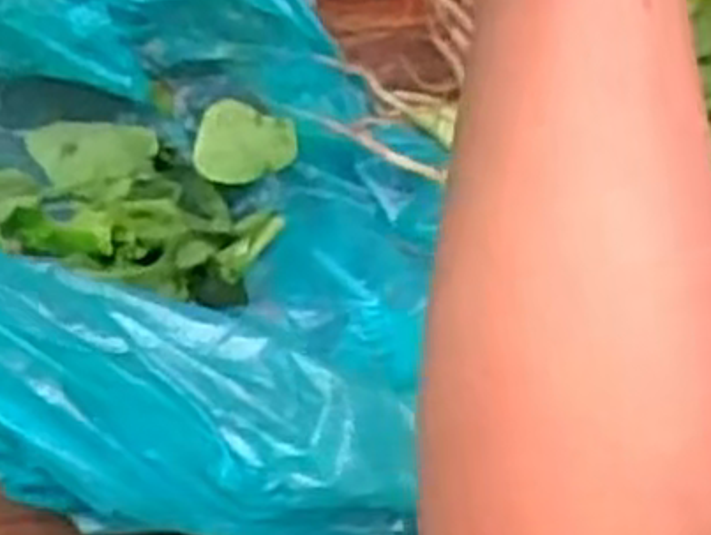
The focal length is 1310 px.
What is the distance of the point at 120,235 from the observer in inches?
18.70

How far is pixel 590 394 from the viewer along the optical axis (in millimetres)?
244

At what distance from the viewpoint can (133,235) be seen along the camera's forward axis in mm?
476

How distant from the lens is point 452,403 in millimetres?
252

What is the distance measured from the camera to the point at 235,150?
1.763ft

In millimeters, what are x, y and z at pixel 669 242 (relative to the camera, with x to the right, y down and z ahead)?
(62, -5, 261)

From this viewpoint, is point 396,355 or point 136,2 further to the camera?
point 136,2

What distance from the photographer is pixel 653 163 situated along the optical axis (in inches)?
10.63

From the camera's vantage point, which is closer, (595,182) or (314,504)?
(595,182)

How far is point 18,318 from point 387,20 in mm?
425

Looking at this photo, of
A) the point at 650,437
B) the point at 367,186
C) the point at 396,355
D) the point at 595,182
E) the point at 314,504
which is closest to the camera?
the point at 650,437

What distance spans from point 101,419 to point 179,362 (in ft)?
0.101

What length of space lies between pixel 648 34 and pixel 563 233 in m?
0.052

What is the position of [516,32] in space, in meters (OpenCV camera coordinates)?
(0.034, -0.049, 0.281)

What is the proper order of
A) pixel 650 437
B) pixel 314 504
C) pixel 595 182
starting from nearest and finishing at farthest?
pixel 650 437 < pixel 595 182 < pixel 314 504

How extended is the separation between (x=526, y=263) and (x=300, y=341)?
21.0 centimetres

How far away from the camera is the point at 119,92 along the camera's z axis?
56.7 centimetres

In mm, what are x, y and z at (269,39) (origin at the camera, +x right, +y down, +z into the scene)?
(-37, -96, 567)

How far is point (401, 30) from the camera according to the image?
70.8 cm

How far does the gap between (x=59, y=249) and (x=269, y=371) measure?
5.29 inches

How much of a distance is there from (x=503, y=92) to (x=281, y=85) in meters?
0.291

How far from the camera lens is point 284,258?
19.22 inches

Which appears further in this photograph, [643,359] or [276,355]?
[276,355]
